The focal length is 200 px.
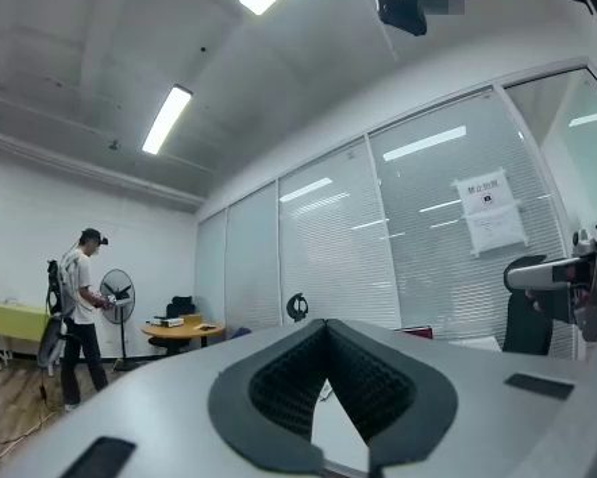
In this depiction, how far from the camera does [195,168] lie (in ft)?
11.761

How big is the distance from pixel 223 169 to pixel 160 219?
1.428 metres

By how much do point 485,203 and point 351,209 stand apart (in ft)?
3.046

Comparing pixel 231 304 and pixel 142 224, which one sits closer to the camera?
pixel 231 304

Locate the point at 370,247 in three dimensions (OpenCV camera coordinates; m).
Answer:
(0.507, 0.068, 1.381)

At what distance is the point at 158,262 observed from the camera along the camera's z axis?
313.3 centimetres

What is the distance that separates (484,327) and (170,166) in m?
4.626

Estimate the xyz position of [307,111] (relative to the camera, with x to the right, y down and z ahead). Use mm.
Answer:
(69, -1430, 2034)

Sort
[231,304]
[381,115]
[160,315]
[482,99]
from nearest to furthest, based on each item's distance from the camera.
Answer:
[482,99], [381,115], [231,304], [160,315]

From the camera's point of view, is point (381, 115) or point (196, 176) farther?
point (196, 176)

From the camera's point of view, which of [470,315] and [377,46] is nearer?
[470,315]

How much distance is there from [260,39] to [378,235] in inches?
92.19

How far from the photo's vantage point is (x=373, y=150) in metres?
1.450

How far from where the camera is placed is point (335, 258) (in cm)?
157.2

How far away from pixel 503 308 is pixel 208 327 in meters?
2.694

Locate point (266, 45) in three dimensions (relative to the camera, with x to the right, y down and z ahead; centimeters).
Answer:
(-41.6, -207.6, 166.5)

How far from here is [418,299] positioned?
1.118m

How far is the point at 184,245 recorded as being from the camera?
11.436 feet

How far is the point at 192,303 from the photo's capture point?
331.5cm

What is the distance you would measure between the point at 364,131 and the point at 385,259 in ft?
3.504

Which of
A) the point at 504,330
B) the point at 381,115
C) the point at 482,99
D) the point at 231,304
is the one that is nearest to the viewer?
the point at 504,330

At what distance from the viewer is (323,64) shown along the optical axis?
186.3 centimetres

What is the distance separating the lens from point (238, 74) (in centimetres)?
203.0
